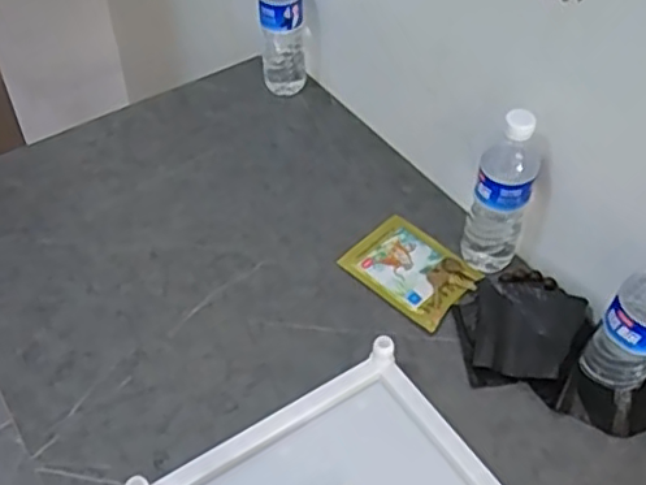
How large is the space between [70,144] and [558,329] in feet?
2.225

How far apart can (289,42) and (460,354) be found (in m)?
0.535

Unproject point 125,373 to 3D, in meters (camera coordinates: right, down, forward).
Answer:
(-0.213, 0.141, 0.788)

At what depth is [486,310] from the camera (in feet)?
2.774

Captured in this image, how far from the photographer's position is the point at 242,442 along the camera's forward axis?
2.315 feet

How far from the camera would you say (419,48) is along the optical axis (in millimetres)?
958

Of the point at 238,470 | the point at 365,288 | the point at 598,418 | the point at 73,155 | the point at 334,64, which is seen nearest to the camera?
the point at 238,470

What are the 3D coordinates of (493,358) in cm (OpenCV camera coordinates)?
(18.6, 12.6, 80.3)

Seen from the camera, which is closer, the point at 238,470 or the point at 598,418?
the point at 238,470

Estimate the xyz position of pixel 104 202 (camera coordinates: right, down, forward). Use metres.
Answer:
(-0.286, -0.053, 0.953)

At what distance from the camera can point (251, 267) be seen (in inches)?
35.40

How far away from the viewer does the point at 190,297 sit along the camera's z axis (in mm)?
862

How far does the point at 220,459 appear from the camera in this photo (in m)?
0.695

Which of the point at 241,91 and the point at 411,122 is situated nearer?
the point at 411,122

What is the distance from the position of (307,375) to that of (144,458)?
18.8cm

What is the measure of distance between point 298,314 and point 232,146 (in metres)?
0.303

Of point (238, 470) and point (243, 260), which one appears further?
point (243, 260)

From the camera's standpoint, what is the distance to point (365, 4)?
3.342 ft

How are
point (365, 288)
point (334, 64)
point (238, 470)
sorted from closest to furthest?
point (238, 470) → point (365, 288) → point (334, 64)

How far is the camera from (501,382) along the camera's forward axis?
79.1 cm

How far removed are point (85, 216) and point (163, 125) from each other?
0.190 m

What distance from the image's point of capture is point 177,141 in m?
1.035

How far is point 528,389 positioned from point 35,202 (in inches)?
25.44
